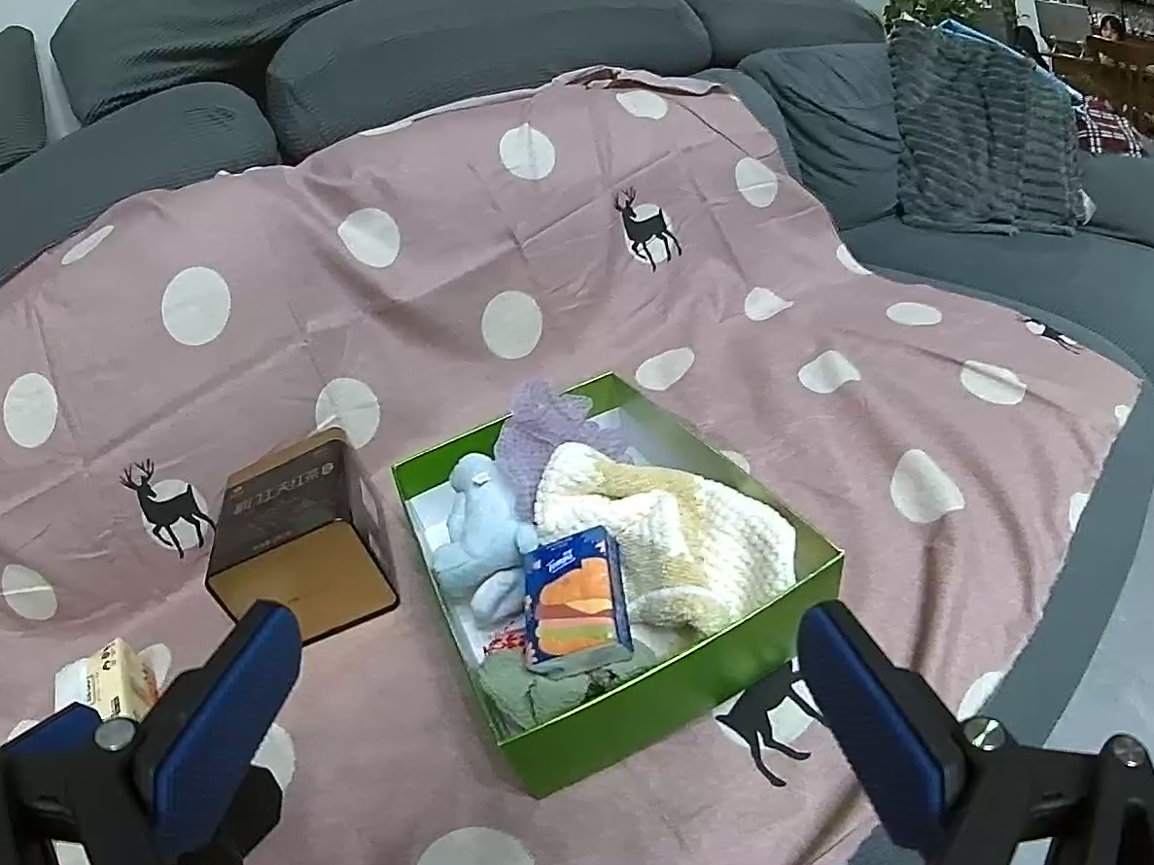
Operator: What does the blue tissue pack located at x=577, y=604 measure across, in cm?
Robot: around 5.3 centimeters
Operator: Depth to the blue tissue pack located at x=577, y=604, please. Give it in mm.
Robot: around 294 millimeters
